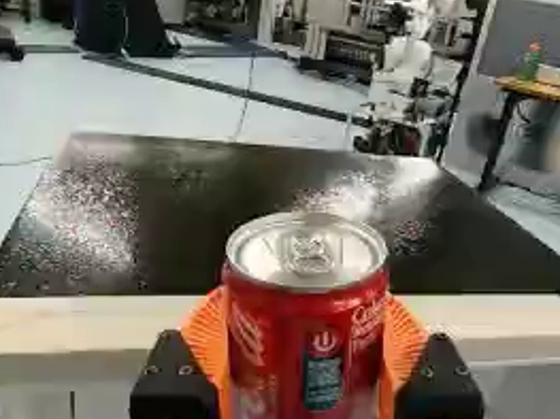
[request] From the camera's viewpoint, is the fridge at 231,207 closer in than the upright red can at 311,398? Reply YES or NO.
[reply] NO.
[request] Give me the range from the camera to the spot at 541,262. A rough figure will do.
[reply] Roughly 0.5 meters.
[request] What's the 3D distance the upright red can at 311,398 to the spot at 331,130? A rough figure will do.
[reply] Roughly 4.0 meters.
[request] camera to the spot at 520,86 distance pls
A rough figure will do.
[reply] Roughly 2.8 meters.
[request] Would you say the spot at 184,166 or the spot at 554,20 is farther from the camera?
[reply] The spot at 554,20.
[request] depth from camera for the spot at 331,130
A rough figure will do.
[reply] Roughly 4.0 meters.
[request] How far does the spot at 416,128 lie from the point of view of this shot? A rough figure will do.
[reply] Roughly 3.0 meters.
